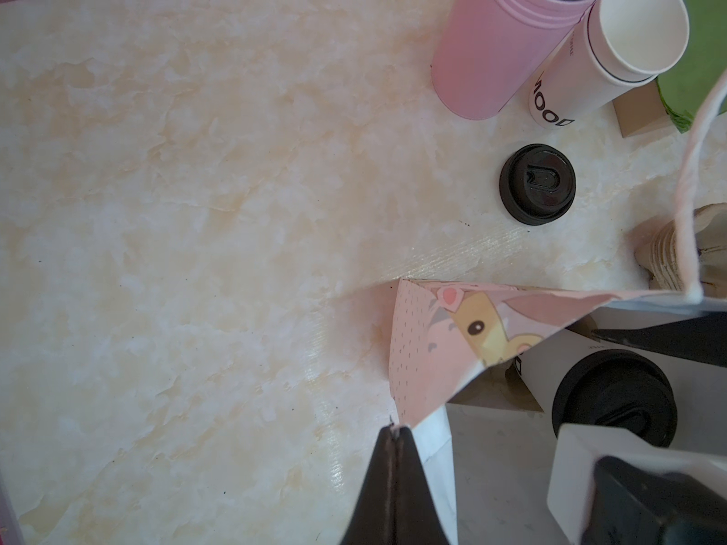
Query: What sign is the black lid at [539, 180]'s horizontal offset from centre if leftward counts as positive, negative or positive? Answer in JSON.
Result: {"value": "negative"}
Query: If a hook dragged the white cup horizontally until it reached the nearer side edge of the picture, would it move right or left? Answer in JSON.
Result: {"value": "right"}
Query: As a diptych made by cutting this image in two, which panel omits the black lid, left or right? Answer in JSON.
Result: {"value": "left"}
